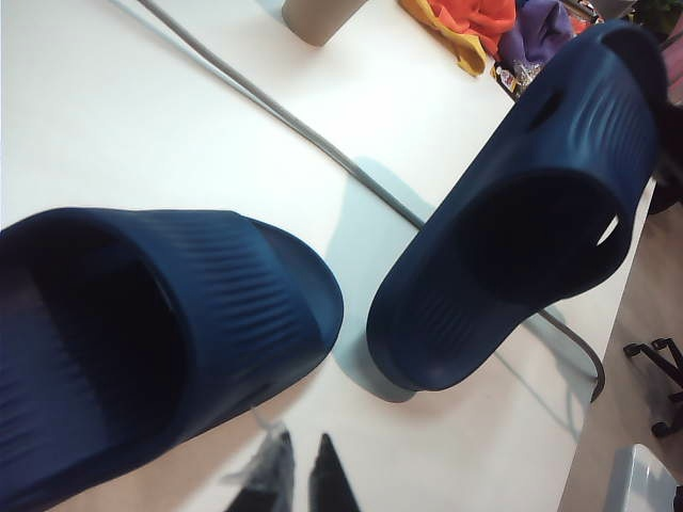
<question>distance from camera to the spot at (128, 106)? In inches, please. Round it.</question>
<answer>around 12 in</answer>
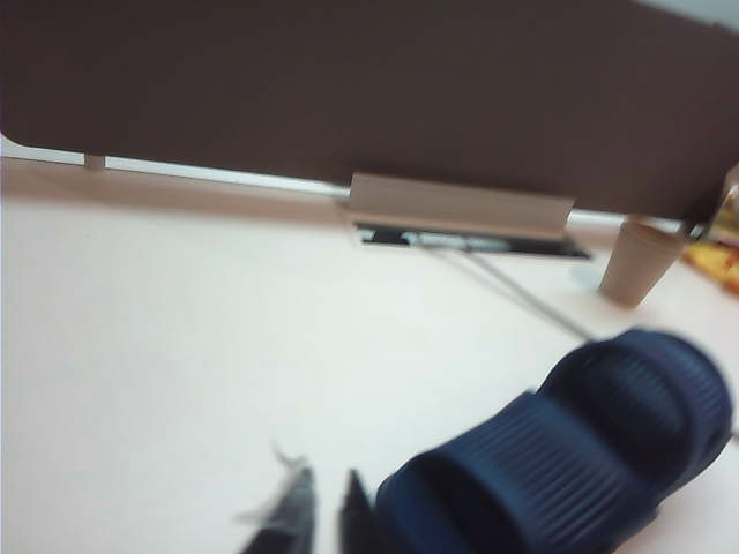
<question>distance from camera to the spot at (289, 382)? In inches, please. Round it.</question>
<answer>around 17 in</answer>
